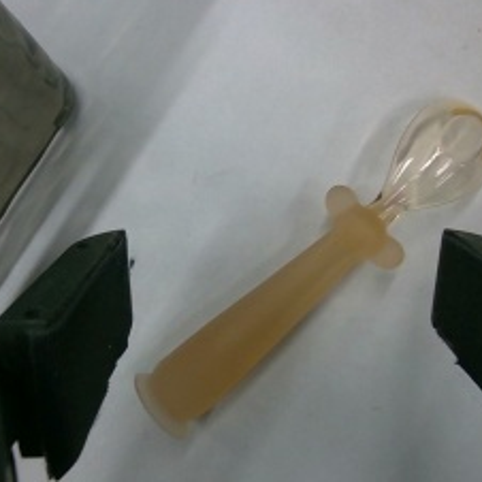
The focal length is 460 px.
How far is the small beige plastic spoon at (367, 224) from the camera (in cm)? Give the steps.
Actual span ≈ 13.1 cm
Opposite edges: (159, 424), (481, 116)
Span in the image = sqrt((481 - 159)^2 + (424 - 116)^2) = 446 px
Depth = focal length * actual span / span in the image = 460 * 13.1 / 446 = 13.5 cm
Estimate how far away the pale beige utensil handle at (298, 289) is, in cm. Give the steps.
Actual span ≈ 8.1 cm
Opposite edges: (161, 423), (377, 214)
Span in the image = sqrt((377 - 161)^2 + (423 - 214)^2) = 301 px
Depth = focal length * actual span / span in the image = 460 * 8.1 / 301 = 12.4 cm
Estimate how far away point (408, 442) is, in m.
0.132
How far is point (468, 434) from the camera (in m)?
0.132
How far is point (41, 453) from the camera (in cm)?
7.0
